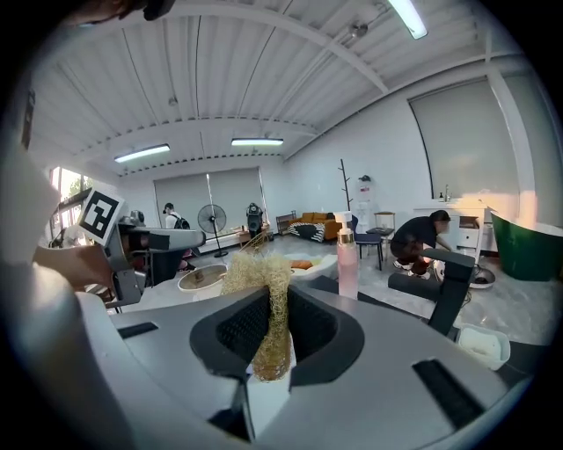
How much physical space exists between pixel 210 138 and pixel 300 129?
6.935 ft

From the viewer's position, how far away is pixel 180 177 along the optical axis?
11.028 feet

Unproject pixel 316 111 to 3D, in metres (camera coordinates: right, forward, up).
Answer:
(0.750, 2.262, 2.322)

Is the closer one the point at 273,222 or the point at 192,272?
the point at 192,272

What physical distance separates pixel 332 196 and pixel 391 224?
1659 mm

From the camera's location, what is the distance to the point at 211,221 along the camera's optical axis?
10.933ft

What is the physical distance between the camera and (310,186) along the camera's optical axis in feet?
12.590

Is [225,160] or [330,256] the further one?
[225,160]

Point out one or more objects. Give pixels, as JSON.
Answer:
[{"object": "loofah scrubber", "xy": [261, 272]}]

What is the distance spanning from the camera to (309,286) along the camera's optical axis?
45.1cm

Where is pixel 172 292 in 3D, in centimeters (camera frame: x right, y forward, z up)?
(-183.7, 174.0, -120.8)

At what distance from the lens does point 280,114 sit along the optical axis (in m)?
2.282

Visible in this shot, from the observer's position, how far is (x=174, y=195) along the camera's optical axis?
333.1cm

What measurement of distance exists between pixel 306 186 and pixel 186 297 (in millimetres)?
3964

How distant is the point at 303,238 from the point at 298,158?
254.2 centimetres

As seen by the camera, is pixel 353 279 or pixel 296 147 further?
pixel 296 147

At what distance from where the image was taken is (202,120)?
1.863 m

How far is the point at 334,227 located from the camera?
286.9cm
